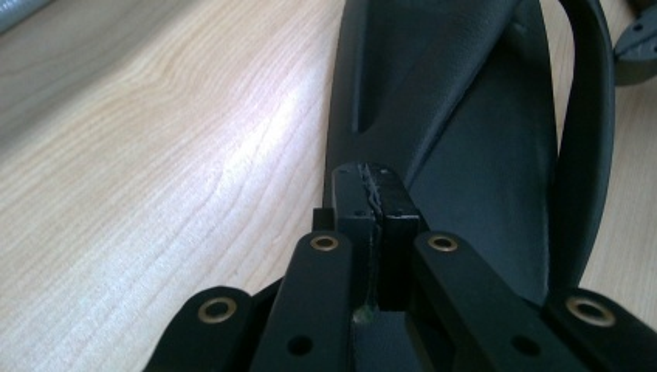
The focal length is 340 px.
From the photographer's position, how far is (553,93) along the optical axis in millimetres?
203

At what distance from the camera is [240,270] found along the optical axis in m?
0.131

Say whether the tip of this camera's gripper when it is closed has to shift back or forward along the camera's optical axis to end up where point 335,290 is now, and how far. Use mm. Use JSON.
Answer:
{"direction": "back", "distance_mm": 53}

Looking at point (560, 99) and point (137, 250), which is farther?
point (560, 99)

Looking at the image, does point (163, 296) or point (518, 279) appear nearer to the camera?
point (163, 296)

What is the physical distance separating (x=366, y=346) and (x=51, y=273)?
0.371ft

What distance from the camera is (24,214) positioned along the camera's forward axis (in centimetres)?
12.0

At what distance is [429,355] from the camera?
0.068 meters

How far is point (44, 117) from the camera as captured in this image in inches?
5.19

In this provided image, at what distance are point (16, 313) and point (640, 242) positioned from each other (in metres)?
0.284

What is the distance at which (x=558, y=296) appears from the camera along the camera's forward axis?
0.060m

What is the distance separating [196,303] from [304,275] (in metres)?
0.020

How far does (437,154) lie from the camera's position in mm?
168

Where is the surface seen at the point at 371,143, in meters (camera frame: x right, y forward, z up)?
(0.018, 0.142, 0.018)

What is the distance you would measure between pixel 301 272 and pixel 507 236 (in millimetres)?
136

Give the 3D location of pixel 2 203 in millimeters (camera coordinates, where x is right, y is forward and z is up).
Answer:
(-117, 120, -6)

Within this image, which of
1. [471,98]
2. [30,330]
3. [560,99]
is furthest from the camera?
[560,99]

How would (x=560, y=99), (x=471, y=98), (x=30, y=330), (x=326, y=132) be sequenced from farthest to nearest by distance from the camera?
(x=560, y=99), (x=471, y=98), (x=326, y=132), (x=30, y=330)

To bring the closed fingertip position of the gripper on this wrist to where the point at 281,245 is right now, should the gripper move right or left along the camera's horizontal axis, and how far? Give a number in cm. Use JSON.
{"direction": "left", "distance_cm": 2.9}

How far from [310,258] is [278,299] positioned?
14mm

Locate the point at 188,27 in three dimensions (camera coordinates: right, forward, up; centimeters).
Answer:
(-6.7, 15.9, 7.6)

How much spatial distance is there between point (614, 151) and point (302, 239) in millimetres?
218

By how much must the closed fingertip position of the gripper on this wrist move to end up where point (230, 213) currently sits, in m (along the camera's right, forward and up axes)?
(-0.050, 0.024, -0.004)

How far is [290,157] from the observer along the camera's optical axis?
0.494ft

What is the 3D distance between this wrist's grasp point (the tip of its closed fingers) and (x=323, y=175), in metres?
0.041

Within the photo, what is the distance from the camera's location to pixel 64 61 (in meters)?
0.140

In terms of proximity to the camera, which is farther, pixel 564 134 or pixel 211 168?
pixel 564 134
